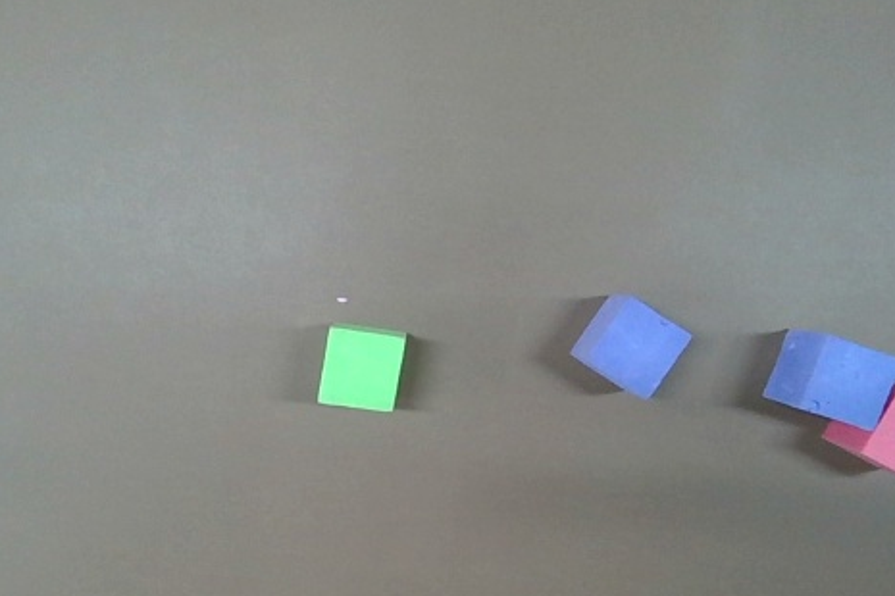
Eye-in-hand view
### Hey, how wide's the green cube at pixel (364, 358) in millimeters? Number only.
60

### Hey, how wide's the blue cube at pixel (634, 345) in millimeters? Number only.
70

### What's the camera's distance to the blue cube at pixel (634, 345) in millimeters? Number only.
569

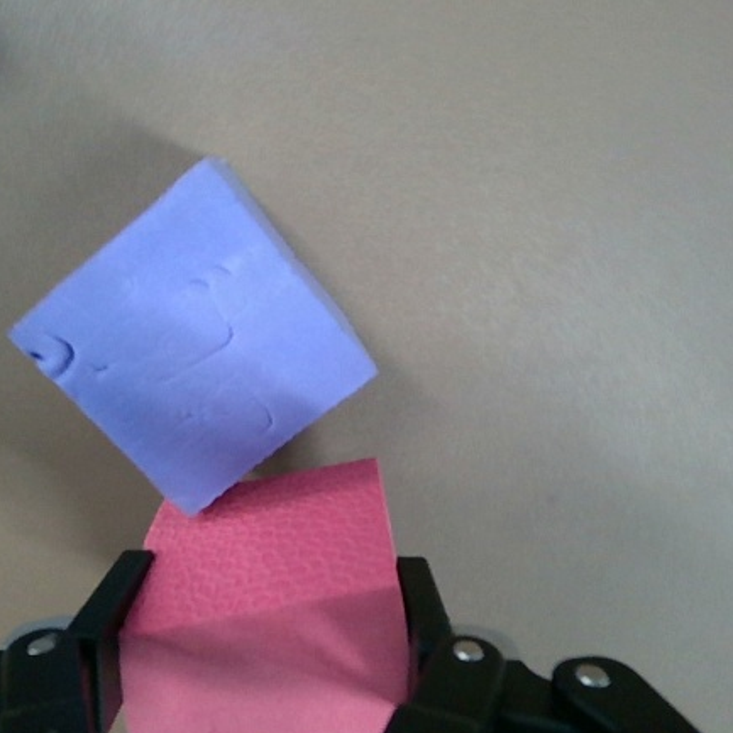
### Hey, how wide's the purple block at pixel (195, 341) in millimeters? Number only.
59

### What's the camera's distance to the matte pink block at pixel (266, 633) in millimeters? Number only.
127

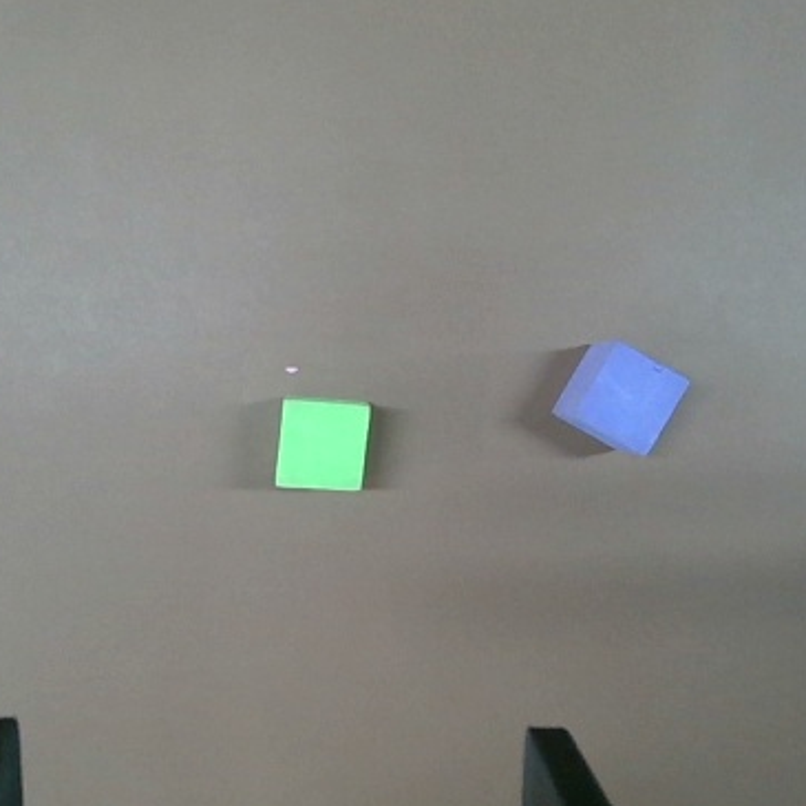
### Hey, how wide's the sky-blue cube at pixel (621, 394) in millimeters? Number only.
70

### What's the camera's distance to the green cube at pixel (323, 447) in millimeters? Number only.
589

